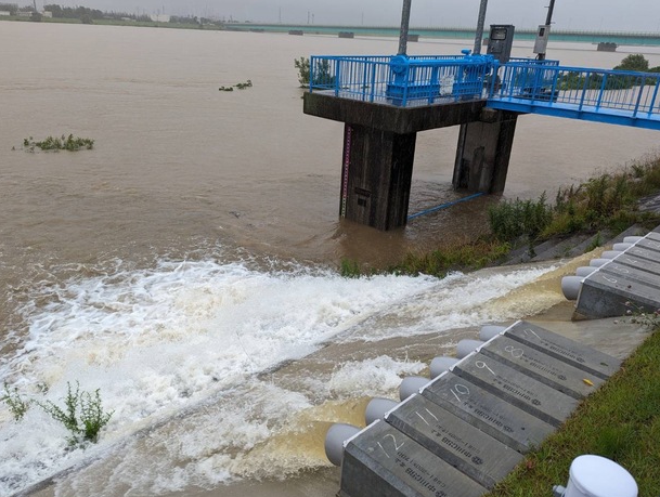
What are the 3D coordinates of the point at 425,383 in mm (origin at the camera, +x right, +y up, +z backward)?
(841, -1196, -4744)

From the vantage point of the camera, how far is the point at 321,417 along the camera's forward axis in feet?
17.5

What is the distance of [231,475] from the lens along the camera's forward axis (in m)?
4.73

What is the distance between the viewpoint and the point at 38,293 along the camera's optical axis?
986 cm

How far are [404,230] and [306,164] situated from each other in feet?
25.4

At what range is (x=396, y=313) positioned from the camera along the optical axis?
8353mm

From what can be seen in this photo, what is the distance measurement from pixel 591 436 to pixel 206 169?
1696 cm

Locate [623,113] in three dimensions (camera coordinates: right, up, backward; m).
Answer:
(7.06, 3.26, -12.90)

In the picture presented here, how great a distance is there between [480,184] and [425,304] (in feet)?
32.6

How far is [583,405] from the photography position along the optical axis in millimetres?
4177

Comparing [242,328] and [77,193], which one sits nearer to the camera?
[242,328]

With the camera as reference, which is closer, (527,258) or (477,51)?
(527,258)

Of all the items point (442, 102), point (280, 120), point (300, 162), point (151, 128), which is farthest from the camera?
point (280, 120)

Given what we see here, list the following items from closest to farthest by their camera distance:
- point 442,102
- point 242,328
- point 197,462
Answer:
1. point 197,462
2. point 242,328
3. point 442,102

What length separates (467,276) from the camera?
977 cm

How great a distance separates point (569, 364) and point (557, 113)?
34.7 ft

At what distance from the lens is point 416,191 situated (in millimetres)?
17549

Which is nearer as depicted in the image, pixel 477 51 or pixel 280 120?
pixel 477 51

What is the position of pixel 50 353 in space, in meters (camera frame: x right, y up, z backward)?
(-4.27, -1.60, -8.02)

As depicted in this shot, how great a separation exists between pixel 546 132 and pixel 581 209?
2093 centimetres

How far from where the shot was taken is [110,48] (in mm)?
72344

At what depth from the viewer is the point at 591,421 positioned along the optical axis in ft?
12.8

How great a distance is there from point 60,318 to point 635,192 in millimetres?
13310
